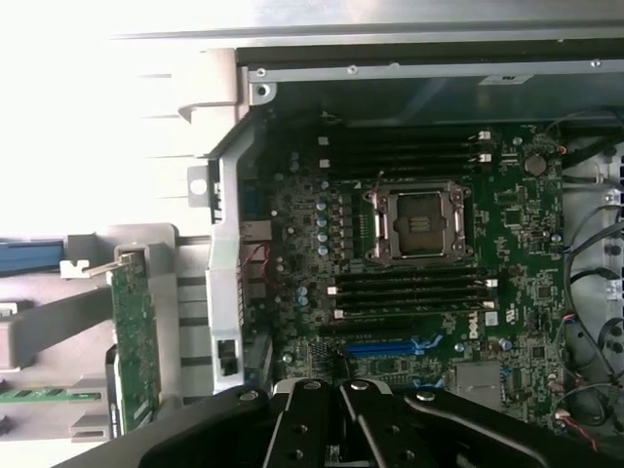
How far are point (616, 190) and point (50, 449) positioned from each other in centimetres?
61.7

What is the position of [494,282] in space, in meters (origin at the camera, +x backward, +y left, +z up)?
(-0.348, -0.167, -0.040)

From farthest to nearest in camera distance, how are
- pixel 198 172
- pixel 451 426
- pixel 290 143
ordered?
pixel 290 143 > pixel 198 172 > pixel 451 426

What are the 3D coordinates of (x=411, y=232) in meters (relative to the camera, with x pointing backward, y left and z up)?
(-0.360, -0.094, 0.006)

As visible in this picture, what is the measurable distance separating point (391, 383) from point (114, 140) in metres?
0.357

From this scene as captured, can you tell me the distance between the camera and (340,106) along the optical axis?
29.6cm

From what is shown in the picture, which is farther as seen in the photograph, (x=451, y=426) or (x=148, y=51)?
(x=148, y=51)

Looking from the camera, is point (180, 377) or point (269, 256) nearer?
point (269, 256)

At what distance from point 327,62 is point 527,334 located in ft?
1.050

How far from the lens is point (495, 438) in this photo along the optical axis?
0.274 ft

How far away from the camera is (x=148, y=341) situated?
0.341 meters

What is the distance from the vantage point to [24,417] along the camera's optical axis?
368 mm

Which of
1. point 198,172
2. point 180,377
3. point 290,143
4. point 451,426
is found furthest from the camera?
point 180,377

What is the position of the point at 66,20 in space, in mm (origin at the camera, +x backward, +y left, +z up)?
(-367, 237, 211)

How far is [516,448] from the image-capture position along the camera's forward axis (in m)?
0.079

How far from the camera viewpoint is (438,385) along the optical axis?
1.193 ft

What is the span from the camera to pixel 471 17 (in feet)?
1.221

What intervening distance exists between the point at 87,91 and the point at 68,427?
0.328 metres

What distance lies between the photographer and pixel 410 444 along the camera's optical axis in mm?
78

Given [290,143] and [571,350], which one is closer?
[290,143]

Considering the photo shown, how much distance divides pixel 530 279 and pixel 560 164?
0.114m

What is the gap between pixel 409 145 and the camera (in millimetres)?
358

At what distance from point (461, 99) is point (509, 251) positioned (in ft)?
0.520
